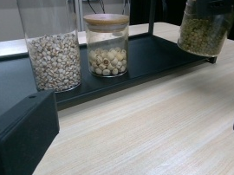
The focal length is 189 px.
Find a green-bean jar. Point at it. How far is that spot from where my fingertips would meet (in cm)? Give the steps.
Where the fingertips would meet: pixel (146, 94), depth: about 11.4 cm
Green-bean jar: pixel (204, 25), depth: about 25.5 cm
Ahead = object depth - fingertip depth = 25.5 - 11.4 = 14.1 cm
Right of the fingertips: about 9.0 cm
Down from the fingertips: about -8.4 cm
Total distance = sqrt(ahead^2 + right^2 + down^2) = sqrt(14.1^2 + 9.0^2 + (-8.4)^2) = 18.7 cm
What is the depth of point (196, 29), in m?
0.263
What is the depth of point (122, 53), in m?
0.304
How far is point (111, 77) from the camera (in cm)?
31.1
